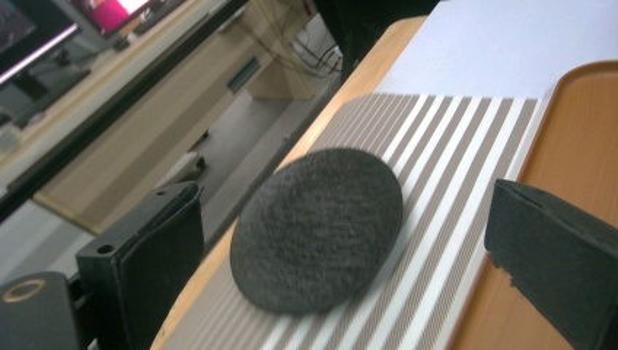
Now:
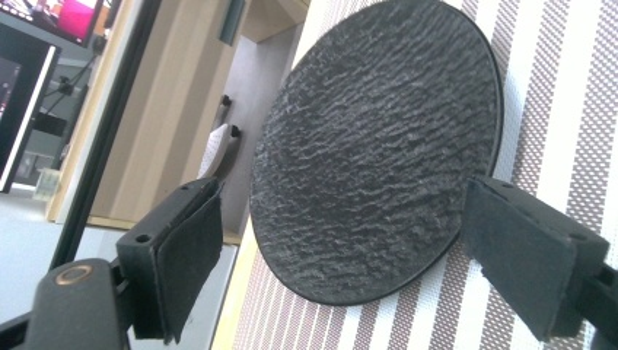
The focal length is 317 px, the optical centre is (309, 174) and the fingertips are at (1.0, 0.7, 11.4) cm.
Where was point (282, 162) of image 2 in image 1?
[265, 216]
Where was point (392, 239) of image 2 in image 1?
[322, 285]
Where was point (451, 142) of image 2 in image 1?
[370, 243]
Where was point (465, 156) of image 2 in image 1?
[374, 253]
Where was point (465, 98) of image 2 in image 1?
[384, 223]
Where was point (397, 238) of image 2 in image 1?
[325, 284]
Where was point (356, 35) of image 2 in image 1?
[341, 160]
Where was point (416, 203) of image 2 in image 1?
[342, 269]
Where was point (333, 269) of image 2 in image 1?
[280, 292]
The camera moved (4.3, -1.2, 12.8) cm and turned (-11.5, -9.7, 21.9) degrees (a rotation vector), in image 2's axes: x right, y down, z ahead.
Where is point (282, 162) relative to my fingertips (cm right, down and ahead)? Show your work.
In image 1: (265, 216)
Lens distortion: small
With the camera's turn undone = (265, 216) rotated by (11.5, 9.7, -21.9) degrees = (325, 156)
Parallax in x = 325 - 282 = 43 px
Pixels from centre = 325 - 309 = 16 px
Depth = (focal length × move right - pixels from centre × move ahead) / parallax = (317 × 4.3 - 16 × 12.8) / 43 = (1363.1 - 204.8) / 43 = 1158.3 / 43 = 26.9 cm
Right of the camera = (x - centre x) × depth / focal length = (282 - 309) × 26.9 / 317 = -2.3 cm
Down from the camera = (y - centre y) × depth / focal length = (162 - 174) × 26.9 / 317 = -1.0 cm
Offset = (right, down, depth) - fingertips = (-2.3, -1.0, 26.9) - (1.0, 0.7, 11.4) = (-3.3, -1.7, 15.5) cm
If I closed now, would that point be between the fingertips? no
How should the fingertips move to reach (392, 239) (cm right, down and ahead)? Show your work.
In image 1: (322, 285)
Lens distortion: small
With the camera's turn undone = (322, 285) rotated by (11.5, 9.7, -21.9) degrees = (402, 198)
Parallax in y = 198 - 239 = -41 px
Pixels from centre = 198 - 174 = 24 px
Depth = (focal length × move down - pixels from centre × move ahead) / parallax = (317 × (-1.2) - 24 × 12.8) / (-41) = (-380.4 - 307.2) / (-41) = -687.6 / (-41) = 16.8 cm
Right of the camera = (x - centre x) × depth / focal length = (392 - 309) × 16.8 / 317 = 4.4 cm
Down from the camera = (y - centre y) × depth / focal length = (239 - 174) × 16.8 / 317 = 3.4 cm
Offset = (right, down, depth) - fingertips = (4.4, 3.4, 16.8) - (1.0, 0.7, 11.4) = (3.4, 2.7, 5.4) cm
If I closed now, would that point be between the fingertips? no
